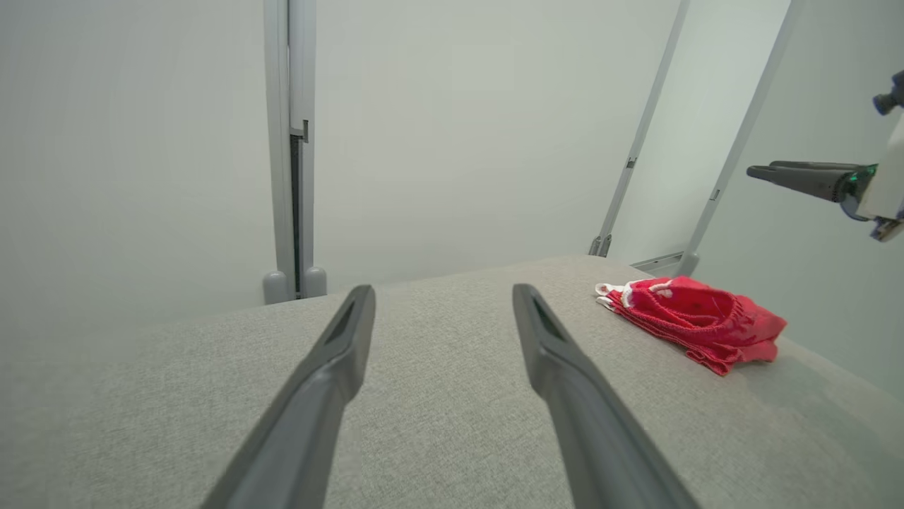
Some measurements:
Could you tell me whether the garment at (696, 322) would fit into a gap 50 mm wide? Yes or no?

no

